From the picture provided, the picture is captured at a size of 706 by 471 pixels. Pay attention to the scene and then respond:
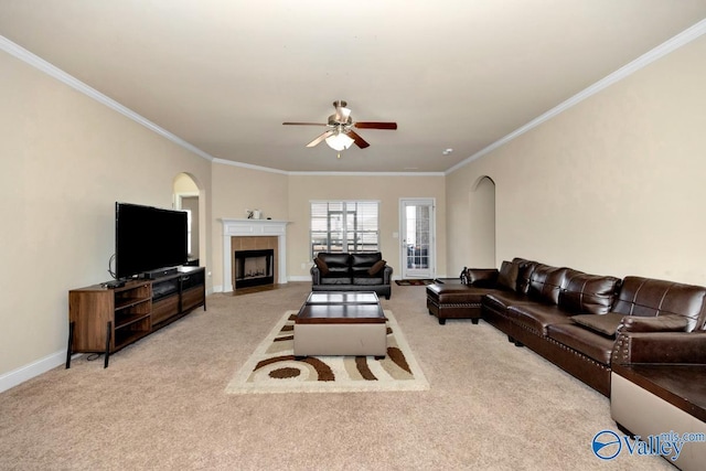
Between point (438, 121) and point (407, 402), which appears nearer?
point (407, 402)

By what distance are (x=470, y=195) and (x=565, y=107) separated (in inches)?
120

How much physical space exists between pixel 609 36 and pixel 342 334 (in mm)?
3411

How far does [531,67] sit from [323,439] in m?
3.57

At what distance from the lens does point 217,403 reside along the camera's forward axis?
2.34 m

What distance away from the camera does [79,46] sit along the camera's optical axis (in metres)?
2.59

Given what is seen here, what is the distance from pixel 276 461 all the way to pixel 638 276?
3.50 metres

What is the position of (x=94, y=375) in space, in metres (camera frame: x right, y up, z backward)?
(-2.34, -1.27, -2.80)

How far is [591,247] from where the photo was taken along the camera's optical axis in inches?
138

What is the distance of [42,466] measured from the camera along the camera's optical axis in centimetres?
173

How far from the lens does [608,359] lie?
2209 millimetres

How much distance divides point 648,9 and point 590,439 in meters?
2.93

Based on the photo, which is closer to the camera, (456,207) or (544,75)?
(544,75)

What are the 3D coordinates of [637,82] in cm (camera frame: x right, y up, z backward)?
(268, 145, -292)

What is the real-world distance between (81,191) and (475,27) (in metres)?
4.10

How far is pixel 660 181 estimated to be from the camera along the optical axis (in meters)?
2.75

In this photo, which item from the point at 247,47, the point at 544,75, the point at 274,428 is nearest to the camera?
the point at 274,428

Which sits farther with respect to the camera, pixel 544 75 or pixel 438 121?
pixel 438 121

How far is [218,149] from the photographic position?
19.2 feet

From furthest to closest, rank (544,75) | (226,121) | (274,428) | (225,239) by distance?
(225,239)
(226,121)
(544,75)
(274,428)

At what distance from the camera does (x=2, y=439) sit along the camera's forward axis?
6.37ft

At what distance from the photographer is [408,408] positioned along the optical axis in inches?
88.7

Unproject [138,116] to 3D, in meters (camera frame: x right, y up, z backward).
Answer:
(-2.86, 1.59, -4.12)
